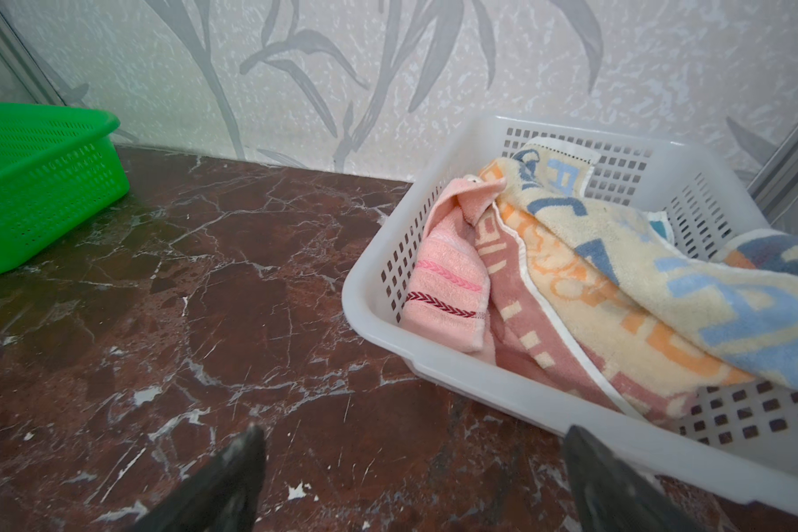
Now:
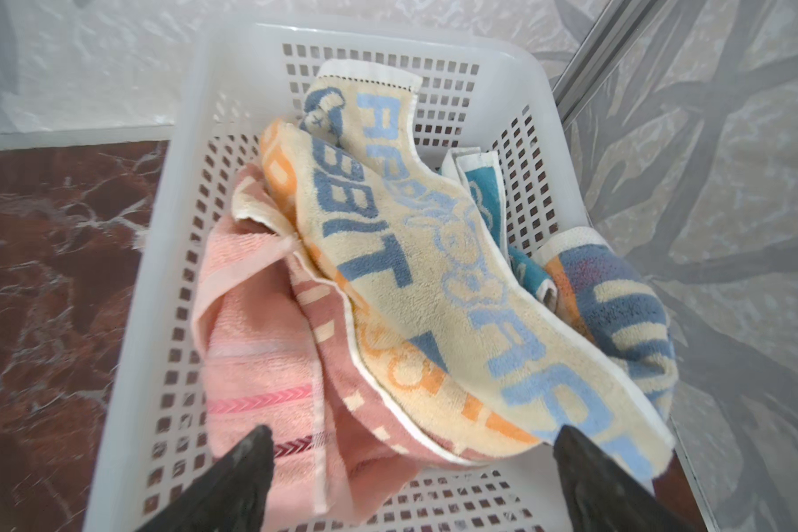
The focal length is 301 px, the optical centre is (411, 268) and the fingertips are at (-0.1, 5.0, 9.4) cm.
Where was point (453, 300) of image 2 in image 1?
[623, 226]
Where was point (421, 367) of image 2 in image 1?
[582, 287]
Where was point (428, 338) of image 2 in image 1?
[598, 246]
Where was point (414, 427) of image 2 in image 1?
[566, 333]
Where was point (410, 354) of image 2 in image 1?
[572, 279]
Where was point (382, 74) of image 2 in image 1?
[570, 148]
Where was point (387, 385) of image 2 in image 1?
[548, 294]
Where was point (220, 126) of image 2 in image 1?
[454, 167]
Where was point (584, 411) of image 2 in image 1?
[769, 300]
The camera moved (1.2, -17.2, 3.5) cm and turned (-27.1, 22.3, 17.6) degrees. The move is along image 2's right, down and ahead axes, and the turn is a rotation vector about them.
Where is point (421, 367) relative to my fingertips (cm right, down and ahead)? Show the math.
In image 1: (582, 287)
Lens distortion: small
Without the rotation = (582, 287) rotated by (27.1, -22.3, -17.6) degrees = (436, 109)
Shift in y = 109 − 367 = -258 px
Pixels from centre = 109 − 268 = -159 px
Depth = (focal length × move down − pixels from centre × move ahead) / shift = (301 × (-17.2) − (-159) × 3.5) / (-258) = (-5177.2 − (-556.5)) / (-258) = -4620.7 / (-258) = 17.9 cm
Right of the camera ≈ 0.6 cm
Down from the camera ≈ 5.5 cm
Offset = (right, down, depth) − fingertips = (0.6, 5.5, 17.9) − (-0.1, 5.0, 9.4) = (0.7, 0.5, 8.5) cm
Would closing now pinch that exact spot? no
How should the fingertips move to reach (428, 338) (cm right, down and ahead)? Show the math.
In image 1: (598, 246)
Lens distortion: small
Without the rotation = (598, 246) rotated by (27.1, -22.3, -17.6) degrees = (444, 58)
Shift in y = 58 − 338 = -280 px
Pixels from centre = 58 − 268 = -210 px
Depth = (focal length × move down − pixels from centre × move ahead) / shift = (301 × (-17.2) − (-210) × 3.5) / (-280) = (-5177.2 − (-735)) / (-280) = -4442.2 / (-280) = 15.9 cm
Right of the camera ≈ 0.9 cm
Down from the camera ≈ 3.5 cm
Offset = (right, down, depth) − fingertips = (0.9, 3.5, 15.9) − (-0.1, 5.0, 9.4) = (1.0, -1.5, 6.5) cm
Would closing now pinch that exact spot? no
